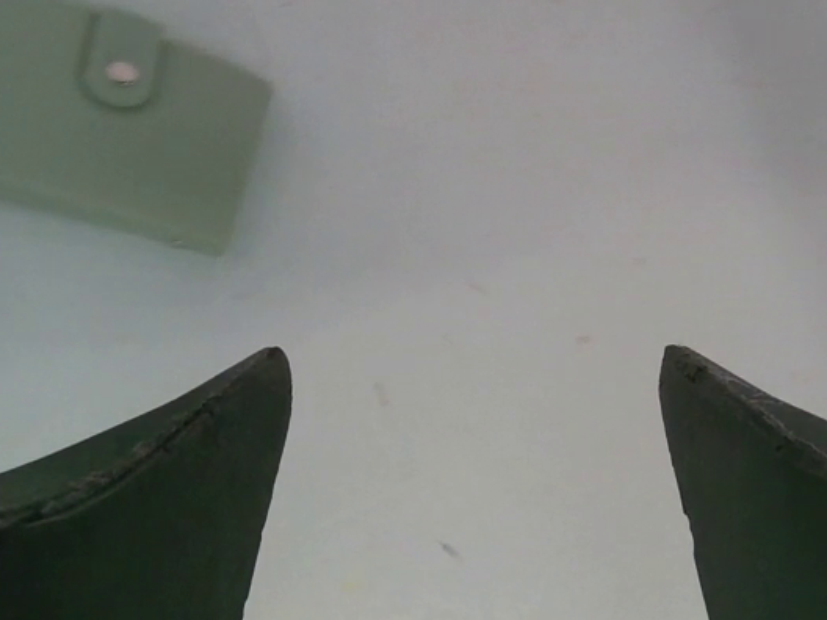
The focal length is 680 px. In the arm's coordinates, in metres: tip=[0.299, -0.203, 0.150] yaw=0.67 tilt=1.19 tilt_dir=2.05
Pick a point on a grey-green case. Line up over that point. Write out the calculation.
Grey-green case: pixel (79, 116)
Where the gripper would land: (325, 411)
Error right in the image ≈ -0.099 m
Error up in the image ≈ 0.097 m
Image right, in the arm's axes = (cos(yaw), sin(yaw)) = (cos(0.67), sin(0.67)) = (0.784, 0.621)
Image up, in the arm's axes = (-sin(yaw), cos(yaw)) = (-0.621, 0.784)
Move = error right * image right + error up * image up = -0.099 * (0.784, 0.621) + 0.097 * (-0.621, 0.784) = (-0.138, 0.015) m
Target = tip + move = (0.299, -0.203) + (-0.138, 0.015) = (0.161, -0.188) m
Length of the move = sqrt((-0.138)^2 + 0.015^2) = 0.139 m
Lined up before the move (within 0.02 m)? 0.139 >= 0.02, so no
